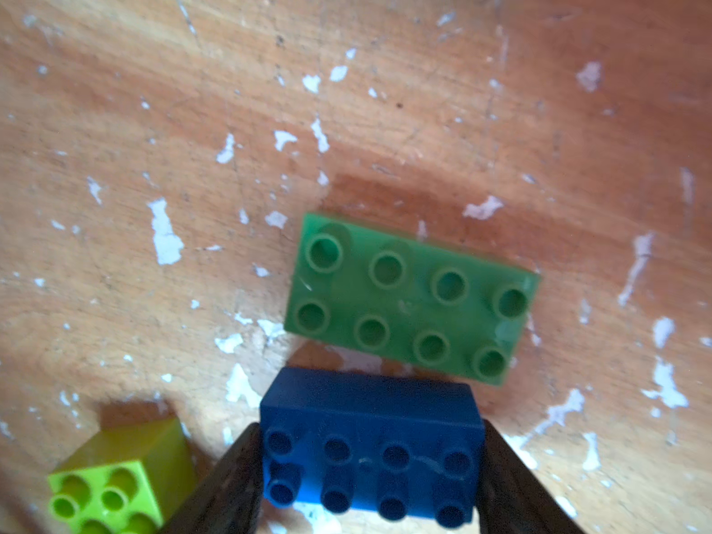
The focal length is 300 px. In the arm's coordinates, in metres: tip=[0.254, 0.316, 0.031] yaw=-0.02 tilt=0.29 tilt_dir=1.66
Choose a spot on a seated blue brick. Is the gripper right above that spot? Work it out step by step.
Seated blue brick: pixel (374, 443)
Where the gripper would land: (373, 438)
Gap right in the image: about 0.001 m
Gap up in the image: about 0.005 m
Image right, in the arm's axes = (cos(yaw), sin(yaw)) = (cos(-0.02), sin(-0.02)) = (1.000, -0.020)
Image up, in the arm's axes = (-sin(yaw), cos(yaw)) = (0.020, 1.000)
Move = gap right * image right + gap up * image up = 0.001 * (1.000, -0.020) + 0.005 * (0.020, 1.000) = (0.001, 0.005) m
Goal = tip + move = (0.254, 0.316) + (0.001, 0.005) = (0.255, 0.321) m
Length of the move = sqrt(0.001^2 + 0.005^2) = 0.005 m
Lined up (within 0.02 m)? 0.005 < 0.02, so yes
